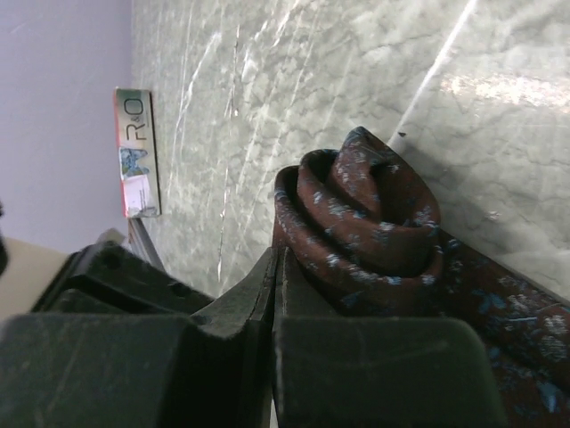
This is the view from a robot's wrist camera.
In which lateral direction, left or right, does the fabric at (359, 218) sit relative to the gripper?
right
